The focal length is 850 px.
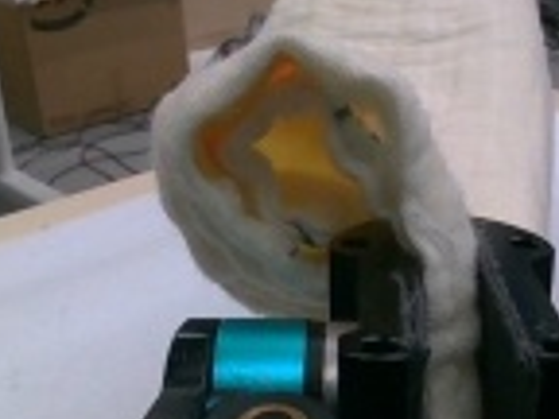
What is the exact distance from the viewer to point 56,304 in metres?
0.433

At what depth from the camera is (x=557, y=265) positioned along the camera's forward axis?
0.447 meters

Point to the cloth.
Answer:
[401,79]

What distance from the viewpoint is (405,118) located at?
0.104 m

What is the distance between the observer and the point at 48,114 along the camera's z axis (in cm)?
250.6

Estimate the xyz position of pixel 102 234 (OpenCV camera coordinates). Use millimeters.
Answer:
(-102, 15, 502)

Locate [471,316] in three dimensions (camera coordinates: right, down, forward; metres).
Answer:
(0.023, 0.013, 0.098)

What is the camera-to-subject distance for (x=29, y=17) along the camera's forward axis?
2.375m

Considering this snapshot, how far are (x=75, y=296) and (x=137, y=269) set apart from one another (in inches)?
1.49

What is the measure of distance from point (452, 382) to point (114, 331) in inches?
13.10

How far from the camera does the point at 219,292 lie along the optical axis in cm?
43.5

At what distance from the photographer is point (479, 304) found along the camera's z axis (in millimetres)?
99

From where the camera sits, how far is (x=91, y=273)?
45.9cm

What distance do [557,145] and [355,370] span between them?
0.566 meters
